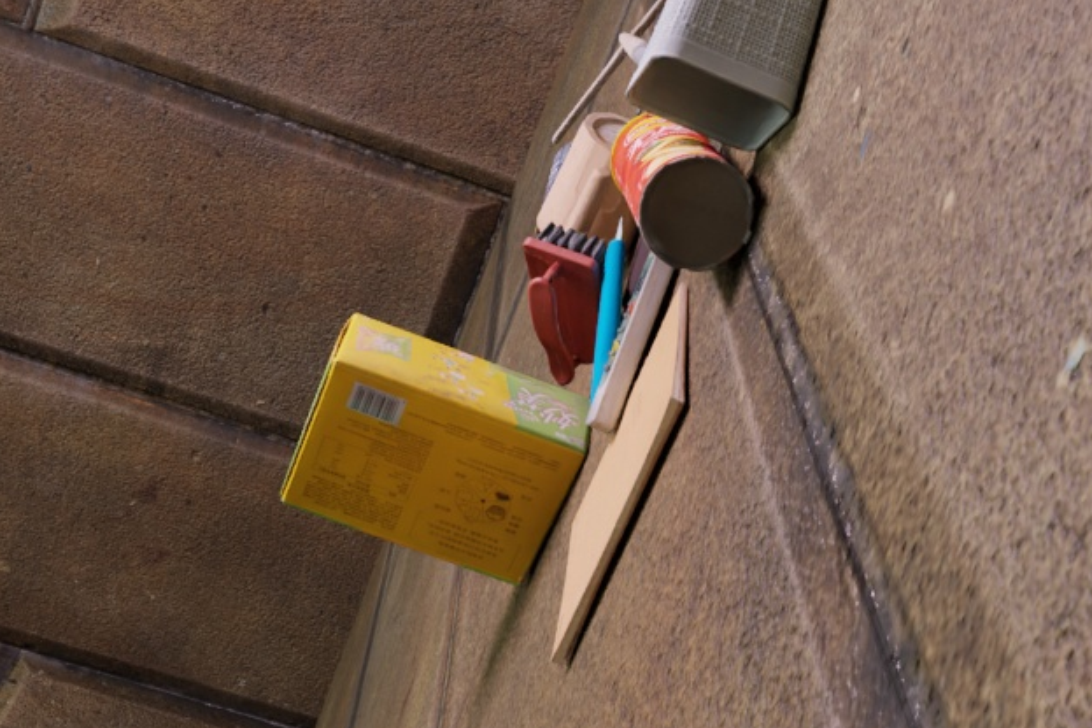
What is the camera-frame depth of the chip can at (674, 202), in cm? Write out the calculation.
Edges: (676, 122), (676, 269)
Physical size parallel to the image plane ≈ 9.3 cm
Size in pixels = 269 - 122 = 147 px
Focal length ≈ 1610 px
Depth = focal length * physical size / size in pixels = 1610 * 9.3 / 147 = 101.9 cm
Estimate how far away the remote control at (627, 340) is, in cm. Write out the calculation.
Edges: (662, 261), (596, 431)
Physical size parallel to the image plane ≈ 12.9 cm
Size in pixels = sqrt((662 - 596)^2 + (431 - 261)^2) = 182 px
Depth = focal length * physical size / size in pixels = 1610 * 12.9 / 182 = 114.1 cm
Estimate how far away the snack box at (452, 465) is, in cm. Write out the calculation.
Edges: (311, 404), (564, 498)
Physical size parallel to the image plane ≈ 21.5 cm
Size in pixels = sqrt((564 - 311)^2 + (498 - 404)^2) = 270 px
Depth = focal length * physical size / size in pixels = 1610 * 21.5 / 270 = 128.2 cm
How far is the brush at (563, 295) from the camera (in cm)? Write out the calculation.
Edges: (579, 231), (560, 385)
Physical size parallel to the image plane ≈ 12.4 cm
Size in pixels = sqrt((579 - 560)^2 + (385 - 231)^2) = 155 px
Depth = focal length * physical size / size in pixels = 1610 * 12.4 / 155 = 128.8 cm
